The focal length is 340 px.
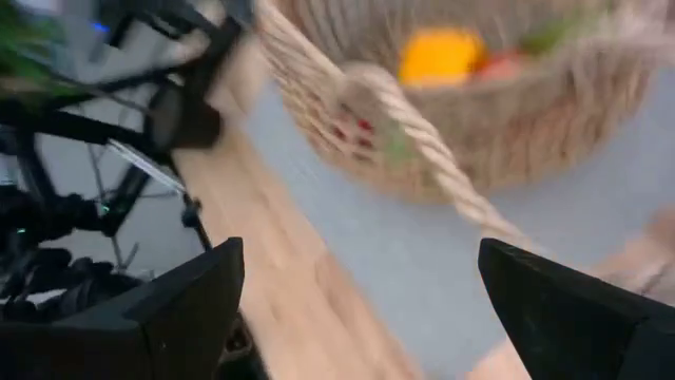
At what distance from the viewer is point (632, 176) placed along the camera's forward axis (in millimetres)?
288

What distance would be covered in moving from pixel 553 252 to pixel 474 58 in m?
0.199

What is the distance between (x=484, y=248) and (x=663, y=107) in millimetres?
301

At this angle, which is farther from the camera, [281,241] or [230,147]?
[230,147]

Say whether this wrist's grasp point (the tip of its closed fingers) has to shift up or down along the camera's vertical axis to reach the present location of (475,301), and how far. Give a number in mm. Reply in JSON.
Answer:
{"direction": "down", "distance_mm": 92}

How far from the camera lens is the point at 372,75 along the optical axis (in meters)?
0.190

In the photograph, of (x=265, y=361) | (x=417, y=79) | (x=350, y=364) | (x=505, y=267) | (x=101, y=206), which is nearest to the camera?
(x=505, y=267)

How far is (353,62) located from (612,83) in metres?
0.292

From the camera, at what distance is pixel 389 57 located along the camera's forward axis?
42.5cm

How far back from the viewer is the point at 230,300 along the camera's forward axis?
3.66 inches

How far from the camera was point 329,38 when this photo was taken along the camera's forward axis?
414mm

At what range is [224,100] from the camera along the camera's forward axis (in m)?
0.626

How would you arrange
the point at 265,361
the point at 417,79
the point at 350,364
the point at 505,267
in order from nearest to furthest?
1. the point at 505,267
2. the point at 417,79
3. the point at 350,364
4. the point at 265,361

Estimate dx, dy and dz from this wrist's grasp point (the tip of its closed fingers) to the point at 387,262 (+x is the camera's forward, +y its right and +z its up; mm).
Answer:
(295, 52, -64)

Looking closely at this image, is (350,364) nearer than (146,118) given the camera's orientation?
Yes

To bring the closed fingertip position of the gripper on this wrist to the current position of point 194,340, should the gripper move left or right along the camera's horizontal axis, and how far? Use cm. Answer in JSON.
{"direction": "left", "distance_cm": 4.1}

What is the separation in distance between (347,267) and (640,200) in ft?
0.975

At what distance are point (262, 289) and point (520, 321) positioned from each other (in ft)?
1.533

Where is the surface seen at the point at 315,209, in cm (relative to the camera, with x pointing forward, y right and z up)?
(47.4, -2.7, -2.3)

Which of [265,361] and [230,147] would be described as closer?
[265,361]

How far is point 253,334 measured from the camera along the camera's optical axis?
511mm

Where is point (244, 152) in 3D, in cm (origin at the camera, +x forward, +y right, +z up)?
(57.6, -15.3, 6.8)

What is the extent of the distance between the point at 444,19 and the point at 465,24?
2.8cm

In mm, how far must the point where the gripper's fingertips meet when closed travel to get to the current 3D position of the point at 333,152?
185

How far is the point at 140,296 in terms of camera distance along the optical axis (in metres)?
0.067

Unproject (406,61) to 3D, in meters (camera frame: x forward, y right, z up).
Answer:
(0.369, 0.077, 0.142)

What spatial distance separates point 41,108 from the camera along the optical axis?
0.521 m
